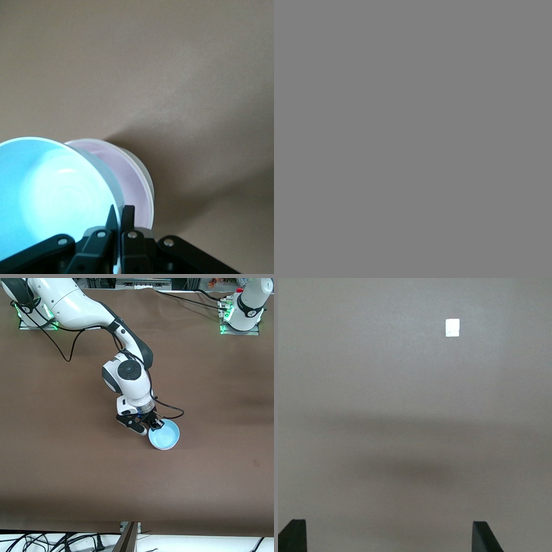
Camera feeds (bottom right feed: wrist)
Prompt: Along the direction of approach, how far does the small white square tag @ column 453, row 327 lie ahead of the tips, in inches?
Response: ~13.9 in

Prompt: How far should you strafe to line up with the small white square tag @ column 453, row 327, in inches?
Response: 3.6 in right

